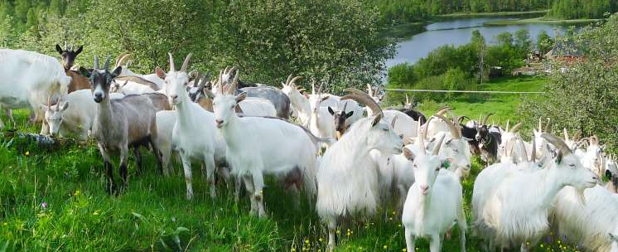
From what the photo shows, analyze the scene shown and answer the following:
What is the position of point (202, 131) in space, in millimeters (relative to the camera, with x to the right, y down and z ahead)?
(-1339, 66, 7651)

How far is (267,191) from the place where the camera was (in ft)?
27.6

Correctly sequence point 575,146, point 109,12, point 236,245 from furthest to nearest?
point 109,12 > point 575,146 > point 236,245

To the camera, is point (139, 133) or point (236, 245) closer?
point (236, 245)

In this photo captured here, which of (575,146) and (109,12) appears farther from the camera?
(109,12)

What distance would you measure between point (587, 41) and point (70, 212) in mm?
27590

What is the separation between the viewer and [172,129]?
8.36 m

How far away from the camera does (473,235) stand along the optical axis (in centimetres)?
732

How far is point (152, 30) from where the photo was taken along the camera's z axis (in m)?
32.4

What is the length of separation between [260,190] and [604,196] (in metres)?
4.26

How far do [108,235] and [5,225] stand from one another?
79 cm

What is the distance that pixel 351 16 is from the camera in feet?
118

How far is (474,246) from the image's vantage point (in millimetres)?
7267

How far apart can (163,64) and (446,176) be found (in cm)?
2892

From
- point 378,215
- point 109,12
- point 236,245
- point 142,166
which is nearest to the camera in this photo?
point 236,245

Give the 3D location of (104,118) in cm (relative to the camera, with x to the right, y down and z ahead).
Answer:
(-249, -10, 748)

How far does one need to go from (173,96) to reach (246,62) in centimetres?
2686

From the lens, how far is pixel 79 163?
24.7 feet

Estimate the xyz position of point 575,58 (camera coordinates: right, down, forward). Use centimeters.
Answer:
(1275, -323, 2753)

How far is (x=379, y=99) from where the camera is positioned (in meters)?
16.2

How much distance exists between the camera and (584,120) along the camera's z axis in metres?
23.6

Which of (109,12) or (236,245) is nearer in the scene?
(236,245)

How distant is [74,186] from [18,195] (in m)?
0.75
